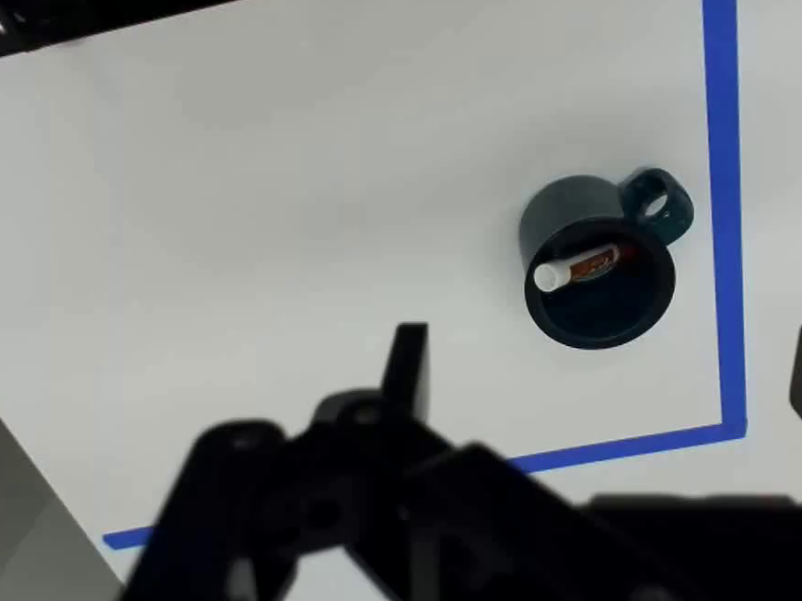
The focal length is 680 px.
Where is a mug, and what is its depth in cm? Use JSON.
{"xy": [598, 226], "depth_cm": 44.0}
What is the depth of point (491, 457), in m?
0.095
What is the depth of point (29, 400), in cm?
59.5
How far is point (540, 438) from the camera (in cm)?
65.5
